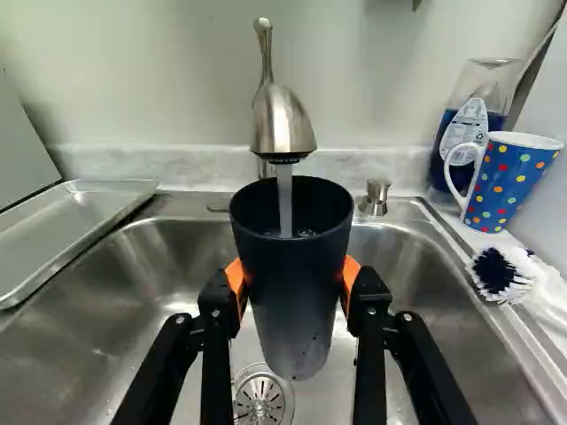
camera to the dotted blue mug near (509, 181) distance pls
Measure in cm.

29.1 cm

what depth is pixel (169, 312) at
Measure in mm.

438 mm

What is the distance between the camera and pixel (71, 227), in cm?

43.1 cm

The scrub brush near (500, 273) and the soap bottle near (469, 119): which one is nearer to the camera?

The scrub brush

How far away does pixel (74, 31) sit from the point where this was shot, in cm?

36.3 cm

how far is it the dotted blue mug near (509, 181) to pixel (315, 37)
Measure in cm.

37.5 cm

